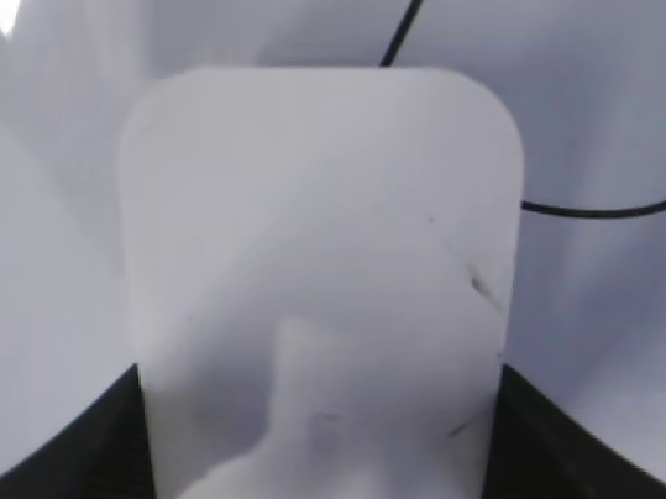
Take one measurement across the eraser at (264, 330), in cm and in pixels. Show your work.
Actual span ~ 6.1 cm
Endpoints: (132, 330), (504, 330)
Span in the image = 504 - 132 = 372 px
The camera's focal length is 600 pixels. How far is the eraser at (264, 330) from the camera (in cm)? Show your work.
Depth = focal length * actual span / span in the image = 600 * 6.1 / 372 = 9.8 cm
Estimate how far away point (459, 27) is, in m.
0.123
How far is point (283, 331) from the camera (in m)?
0.100
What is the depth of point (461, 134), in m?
0.092
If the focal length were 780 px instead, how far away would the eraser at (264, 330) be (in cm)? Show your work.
Depth = focal length * actual span / span in the image = 780 * 6.1 / 372 = 12.8 cm
